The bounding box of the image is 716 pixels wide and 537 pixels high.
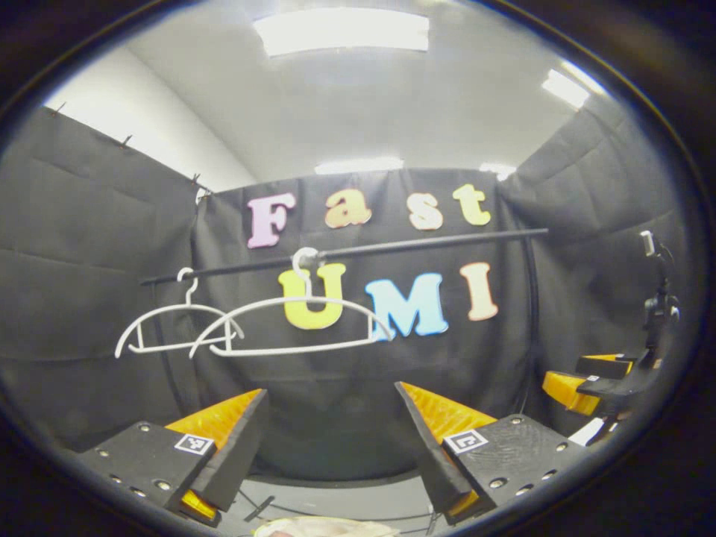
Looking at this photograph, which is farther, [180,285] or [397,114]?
[397,114]

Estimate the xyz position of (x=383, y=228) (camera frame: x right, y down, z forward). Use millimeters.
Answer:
(128, -220, 1145)

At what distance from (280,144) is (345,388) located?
9.912ft

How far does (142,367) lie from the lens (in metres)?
0.620

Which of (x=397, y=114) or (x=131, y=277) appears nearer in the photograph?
(x=131, y=277)

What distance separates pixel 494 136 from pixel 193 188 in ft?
11.365

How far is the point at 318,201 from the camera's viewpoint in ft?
4.113

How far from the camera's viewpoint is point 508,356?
36.81 inches

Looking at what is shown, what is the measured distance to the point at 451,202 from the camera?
1129mm

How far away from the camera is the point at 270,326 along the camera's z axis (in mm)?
1020

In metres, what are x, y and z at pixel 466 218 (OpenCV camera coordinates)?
(0.567, -0.289, 1.121)

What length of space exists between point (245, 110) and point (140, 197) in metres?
1.866

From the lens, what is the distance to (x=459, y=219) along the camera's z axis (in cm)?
111.1

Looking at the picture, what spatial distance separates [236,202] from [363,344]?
1.174 m

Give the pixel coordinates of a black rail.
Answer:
[373, 249]

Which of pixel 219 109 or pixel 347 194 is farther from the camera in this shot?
pixel 219 109

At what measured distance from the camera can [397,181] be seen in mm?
1218

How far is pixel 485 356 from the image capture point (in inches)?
37.80

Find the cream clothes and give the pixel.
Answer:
(328, 528)
